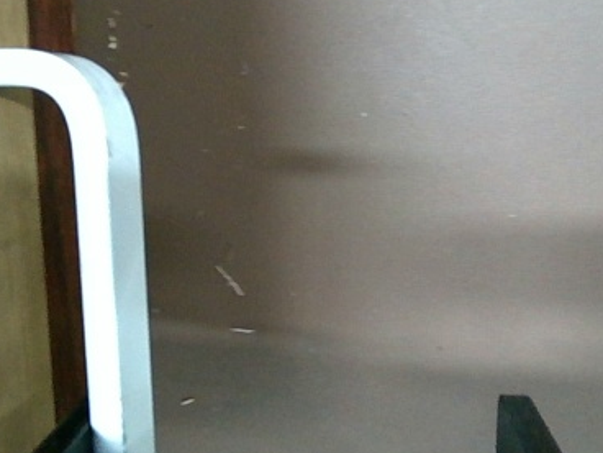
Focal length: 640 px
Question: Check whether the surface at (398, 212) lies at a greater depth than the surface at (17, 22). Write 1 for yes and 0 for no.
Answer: 1

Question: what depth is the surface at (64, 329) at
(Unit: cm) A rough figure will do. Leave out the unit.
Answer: 17

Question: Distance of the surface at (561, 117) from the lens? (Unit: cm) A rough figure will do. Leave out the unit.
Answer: 23

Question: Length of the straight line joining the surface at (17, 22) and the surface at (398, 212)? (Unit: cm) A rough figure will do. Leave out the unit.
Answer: 16

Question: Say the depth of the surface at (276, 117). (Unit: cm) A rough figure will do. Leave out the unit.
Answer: 27

